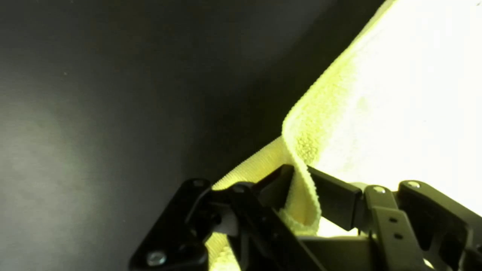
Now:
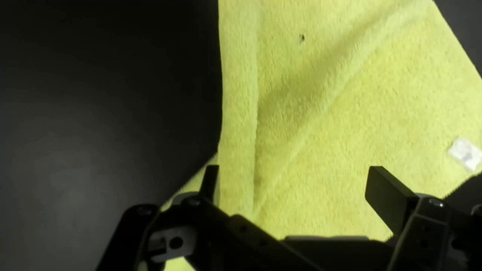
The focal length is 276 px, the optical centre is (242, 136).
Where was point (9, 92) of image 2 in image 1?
[159, 77]
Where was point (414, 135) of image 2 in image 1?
out of view
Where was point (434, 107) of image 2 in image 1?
out of view
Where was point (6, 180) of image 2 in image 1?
[125, 172]
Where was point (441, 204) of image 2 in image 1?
on the gripper
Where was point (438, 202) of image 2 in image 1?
on the gripper
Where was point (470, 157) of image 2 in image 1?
out of view
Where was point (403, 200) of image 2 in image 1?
on the gripper
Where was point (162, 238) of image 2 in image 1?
on the gripper
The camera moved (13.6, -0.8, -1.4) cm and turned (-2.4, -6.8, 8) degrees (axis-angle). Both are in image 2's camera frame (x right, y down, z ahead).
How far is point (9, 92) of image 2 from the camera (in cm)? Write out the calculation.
Match in image 1: (159, 77)
Lens distortion: small
Corrected for the turn = (159, 77) rotated by (2.4, 6.8, -8) degrees = (185, 76)
Parallax in x = 185 - 9 = 176 px
Pixels from centre = 185 - 242 = -57 px
Depth = (focal length * move right - pixels from centre * move ahead) / parallax = (276 * 13.6 - (-57) * (-1.4)) / 176 = (3753.6 - 79.8) / 176 = 3673.8 / 176 = 20.9 cm
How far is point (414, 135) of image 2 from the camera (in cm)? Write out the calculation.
Match in image 1: out of view, so can't triangulate
Depth: about 24.2 cm
